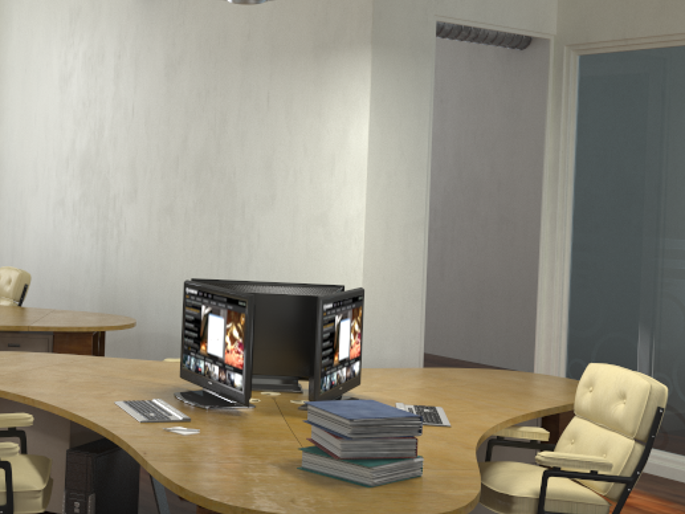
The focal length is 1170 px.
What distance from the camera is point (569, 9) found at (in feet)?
28.6

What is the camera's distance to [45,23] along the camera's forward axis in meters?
11.5

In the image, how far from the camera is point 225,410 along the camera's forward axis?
548 centimetres

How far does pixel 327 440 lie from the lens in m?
4.38

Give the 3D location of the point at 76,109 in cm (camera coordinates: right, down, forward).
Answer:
(-253, -140, 1092)

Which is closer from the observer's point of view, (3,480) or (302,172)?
(3,480)

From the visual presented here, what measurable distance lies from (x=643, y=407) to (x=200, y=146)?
15.8 feet

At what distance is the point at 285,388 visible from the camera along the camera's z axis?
610 centimetres

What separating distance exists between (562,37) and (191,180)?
3043 millimetres

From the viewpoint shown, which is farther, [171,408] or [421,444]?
[171,408]

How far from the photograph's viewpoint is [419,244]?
318 inches

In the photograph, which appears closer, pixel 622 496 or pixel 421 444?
pixel 421 444

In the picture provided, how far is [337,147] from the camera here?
7.95 m

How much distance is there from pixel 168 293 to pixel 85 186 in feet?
5.85

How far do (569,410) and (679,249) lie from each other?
91.2 inches

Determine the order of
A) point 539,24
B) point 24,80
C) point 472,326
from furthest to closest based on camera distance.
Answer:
point 472,326 → point 24,80 → point 539,24

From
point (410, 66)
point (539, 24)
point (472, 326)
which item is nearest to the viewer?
point (410, 66)

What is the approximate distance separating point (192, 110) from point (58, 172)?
2.44m

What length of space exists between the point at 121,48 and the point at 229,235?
2428mm

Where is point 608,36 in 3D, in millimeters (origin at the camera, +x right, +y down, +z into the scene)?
(1859, -1561, 8464)

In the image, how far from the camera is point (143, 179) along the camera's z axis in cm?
993

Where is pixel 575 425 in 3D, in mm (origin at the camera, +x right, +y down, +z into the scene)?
(1094, 797, 5813)

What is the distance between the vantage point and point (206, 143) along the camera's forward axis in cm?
919
